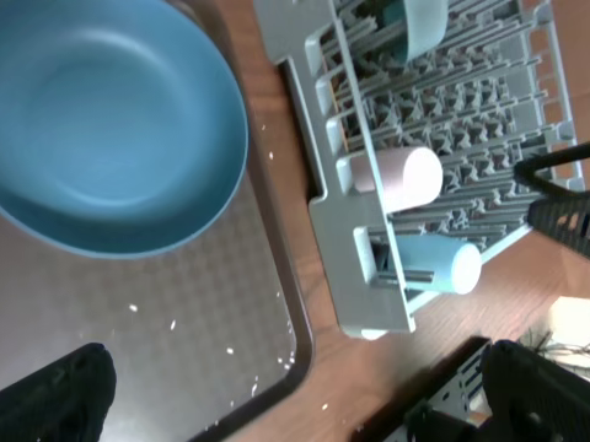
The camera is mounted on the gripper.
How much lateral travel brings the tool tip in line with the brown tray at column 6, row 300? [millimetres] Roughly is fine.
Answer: 204 millimetres left, approximately.
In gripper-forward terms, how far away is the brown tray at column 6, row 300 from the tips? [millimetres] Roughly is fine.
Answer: Around 156 millimetres to go.
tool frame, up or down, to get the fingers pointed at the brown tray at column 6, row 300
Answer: It's down.
